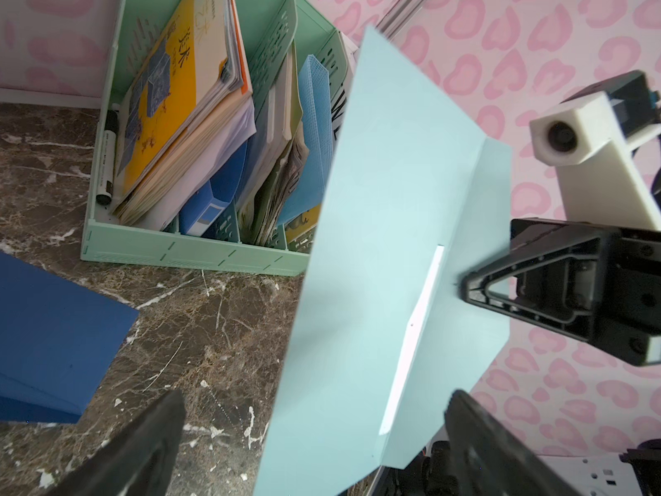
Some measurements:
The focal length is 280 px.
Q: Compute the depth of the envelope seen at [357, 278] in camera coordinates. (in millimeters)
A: Depth: 122 millimetres.
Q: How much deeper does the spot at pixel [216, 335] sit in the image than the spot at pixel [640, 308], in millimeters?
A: By about 230 millimetres.
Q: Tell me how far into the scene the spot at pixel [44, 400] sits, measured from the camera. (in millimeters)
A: Looks like 254 millimetres.
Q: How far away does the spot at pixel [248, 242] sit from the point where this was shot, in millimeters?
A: I'd say 470 millimetres.
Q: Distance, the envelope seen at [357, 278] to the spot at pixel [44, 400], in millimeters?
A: 344 millimetres or so.
